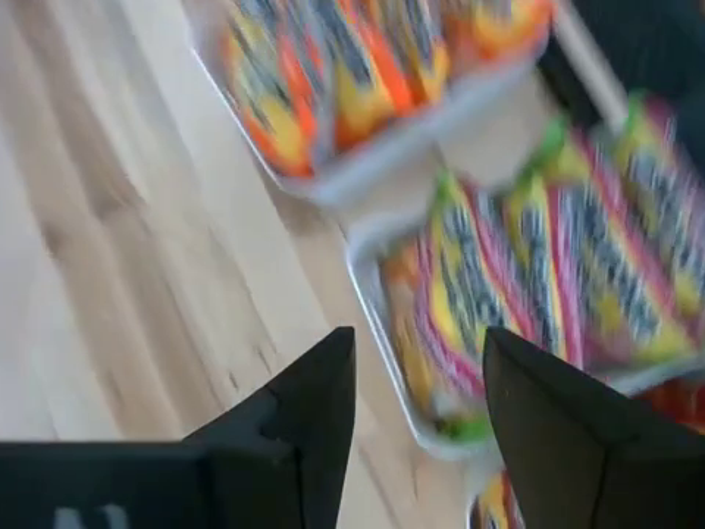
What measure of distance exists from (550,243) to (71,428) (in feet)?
1.171

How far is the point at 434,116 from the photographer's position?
0.299 metres

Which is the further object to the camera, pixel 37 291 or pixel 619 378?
pixel 37 291

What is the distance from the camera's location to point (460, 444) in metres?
0.259

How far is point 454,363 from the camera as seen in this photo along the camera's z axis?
0.257 meters

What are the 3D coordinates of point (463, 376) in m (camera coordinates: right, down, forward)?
(0.060, 0.061, 0.253)

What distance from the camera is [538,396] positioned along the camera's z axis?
73 millimetres

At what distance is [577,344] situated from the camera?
0.225 metres

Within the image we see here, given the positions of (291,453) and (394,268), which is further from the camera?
(394,268)

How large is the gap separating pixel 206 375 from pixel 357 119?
8.36 inches

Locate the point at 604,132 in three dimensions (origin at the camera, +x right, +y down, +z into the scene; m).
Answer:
(0.137, -0.072, 0.251)

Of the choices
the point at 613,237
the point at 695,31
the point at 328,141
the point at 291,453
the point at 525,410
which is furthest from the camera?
the point at 695,31

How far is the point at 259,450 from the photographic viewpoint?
0.056m

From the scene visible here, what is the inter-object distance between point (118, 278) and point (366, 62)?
0.244m

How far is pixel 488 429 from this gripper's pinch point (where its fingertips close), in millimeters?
170

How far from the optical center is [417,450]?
0.330m

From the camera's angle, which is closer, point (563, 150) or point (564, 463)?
point (564, 463)

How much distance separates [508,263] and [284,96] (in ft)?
0.474

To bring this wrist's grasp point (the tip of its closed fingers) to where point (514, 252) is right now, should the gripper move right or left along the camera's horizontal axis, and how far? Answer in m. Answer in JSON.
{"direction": "right", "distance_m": 0.070}

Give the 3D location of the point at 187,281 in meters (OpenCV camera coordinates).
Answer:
(-0.123, 0.013, 0.360)

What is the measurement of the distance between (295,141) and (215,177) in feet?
0.457

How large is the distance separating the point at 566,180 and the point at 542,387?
19.9 centimetres

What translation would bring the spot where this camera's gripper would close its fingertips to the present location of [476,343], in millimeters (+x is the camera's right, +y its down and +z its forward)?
(50, 22, 138)

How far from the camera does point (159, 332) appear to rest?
35.8 cm

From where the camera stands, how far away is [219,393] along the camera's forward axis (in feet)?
1.144

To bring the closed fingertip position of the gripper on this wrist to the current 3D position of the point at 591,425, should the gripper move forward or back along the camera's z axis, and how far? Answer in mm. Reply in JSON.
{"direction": "back", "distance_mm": 48}

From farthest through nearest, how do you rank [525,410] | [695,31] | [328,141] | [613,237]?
[695,31], [328,141], [613,237], [525,410]
